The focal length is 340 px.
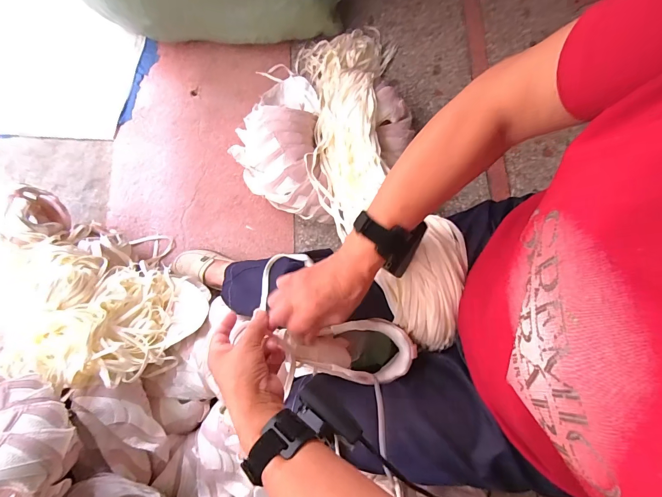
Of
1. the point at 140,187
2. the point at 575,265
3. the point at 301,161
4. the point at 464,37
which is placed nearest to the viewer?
the point at 575,265

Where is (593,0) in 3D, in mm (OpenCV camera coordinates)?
(827, -782, 1085)

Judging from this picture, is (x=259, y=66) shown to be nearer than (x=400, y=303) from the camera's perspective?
No

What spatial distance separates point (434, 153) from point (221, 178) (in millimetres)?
755

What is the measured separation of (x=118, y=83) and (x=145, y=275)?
2.770 feet

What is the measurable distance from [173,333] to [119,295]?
0.132 metres

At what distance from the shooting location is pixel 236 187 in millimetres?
930

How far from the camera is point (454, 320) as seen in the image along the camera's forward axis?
0.422m

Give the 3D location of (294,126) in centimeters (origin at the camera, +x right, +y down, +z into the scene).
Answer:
(-8.5, -28.4, 80.4)

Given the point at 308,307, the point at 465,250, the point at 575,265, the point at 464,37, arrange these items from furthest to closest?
the point at 464,37
the point at 465,250
the point at 308,307
the point at 575,265

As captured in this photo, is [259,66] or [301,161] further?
[259,66]

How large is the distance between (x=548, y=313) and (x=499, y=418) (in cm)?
24.1

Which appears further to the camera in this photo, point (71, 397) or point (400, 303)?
point (71, 397)

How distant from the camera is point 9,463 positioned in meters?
0.403

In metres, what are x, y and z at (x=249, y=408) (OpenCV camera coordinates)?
(-0.071, 0.140, 0.303)

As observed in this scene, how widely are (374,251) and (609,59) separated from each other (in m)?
0.219

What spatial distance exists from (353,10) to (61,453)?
1.236m

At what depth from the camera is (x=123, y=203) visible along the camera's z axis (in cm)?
93.0

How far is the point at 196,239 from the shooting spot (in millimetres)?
908

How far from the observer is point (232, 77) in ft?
3.275

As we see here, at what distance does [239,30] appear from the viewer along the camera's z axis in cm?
94.6

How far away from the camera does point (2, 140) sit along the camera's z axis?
38.45 inches

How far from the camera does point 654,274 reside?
157 mm
